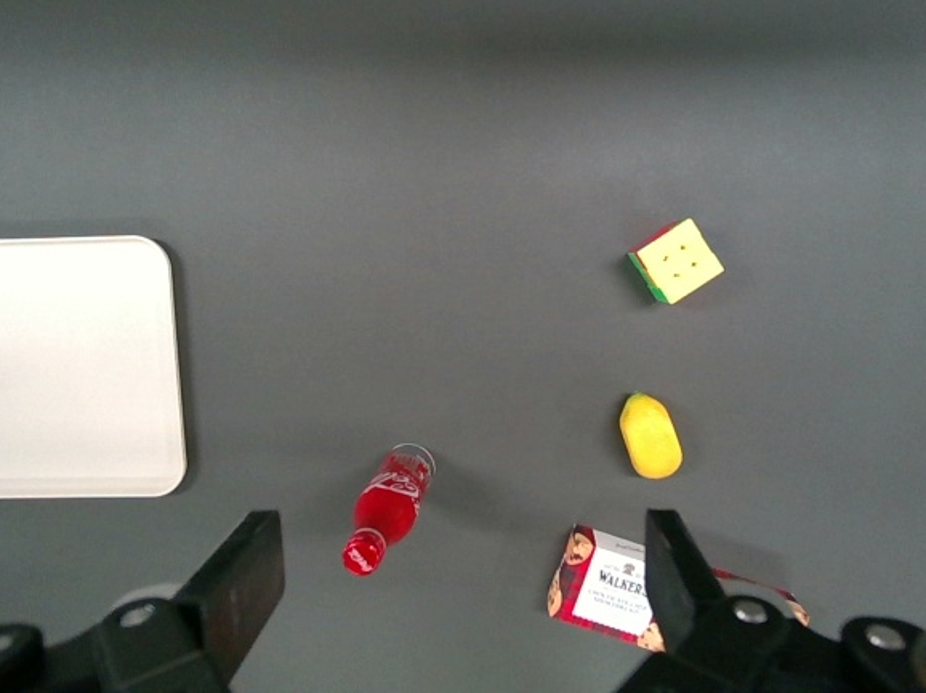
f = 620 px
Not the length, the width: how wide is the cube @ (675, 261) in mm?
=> 63
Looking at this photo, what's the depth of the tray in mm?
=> 629
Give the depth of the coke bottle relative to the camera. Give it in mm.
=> 500
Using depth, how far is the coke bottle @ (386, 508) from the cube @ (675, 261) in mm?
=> 324
